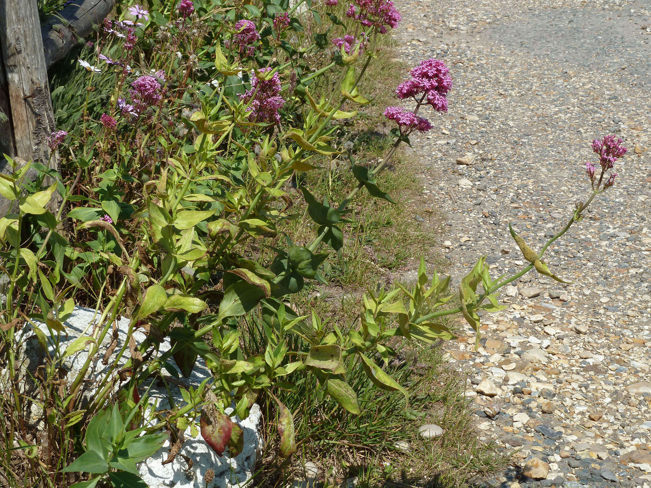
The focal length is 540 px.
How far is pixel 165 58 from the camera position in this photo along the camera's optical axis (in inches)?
143

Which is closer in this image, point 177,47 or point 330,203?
point 177,47

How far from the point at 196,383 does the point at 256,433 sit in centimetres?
30

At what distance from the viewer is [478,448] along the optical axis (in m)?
2.47

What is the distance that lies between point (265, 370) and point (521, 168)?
396 cm

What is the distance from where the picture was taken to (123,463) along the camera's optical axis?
4.33 ft

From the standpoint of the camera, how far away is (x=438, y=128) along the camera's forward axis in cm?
560

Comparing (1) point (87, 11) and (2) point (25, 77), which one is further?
(1) point (87, 11)

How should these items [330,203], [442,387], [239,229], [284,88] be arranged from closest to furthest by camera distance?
[239,229], [442,387], [284,88], [330,203]

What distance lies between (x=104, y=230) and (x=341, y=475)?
1438 mm

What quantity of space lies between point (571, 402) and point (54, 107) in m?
3.18

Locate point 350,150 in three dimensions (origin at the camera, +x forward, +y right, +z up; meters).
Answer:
(4.30, 0.20, 0.74)

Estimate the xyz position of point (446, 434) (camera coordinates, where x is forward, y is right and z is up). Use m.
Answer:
(2.49, 0.56, -0.87)

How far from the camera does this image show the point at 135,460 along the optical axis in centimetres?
136

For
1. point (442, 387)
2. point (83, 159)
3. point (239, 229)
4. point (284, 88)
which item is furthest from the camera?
point (284, 88)

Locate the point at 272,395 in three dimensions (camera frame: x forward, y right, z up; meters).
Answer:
(1.65, -0.16, -0.46)

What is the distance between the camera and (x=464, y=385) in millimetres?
2760

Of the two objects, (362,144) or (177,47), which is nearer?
(177,47)

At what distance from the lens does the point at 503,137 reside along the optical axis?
5.45m

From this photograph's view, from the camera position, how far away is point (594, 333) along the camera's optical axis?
3328 millimetres

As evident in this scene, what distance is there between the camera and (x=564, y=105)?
5938mm

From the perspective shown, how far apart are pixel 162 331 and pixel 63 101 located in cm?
190

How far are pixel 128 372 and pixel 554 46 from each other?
7196 millimetres
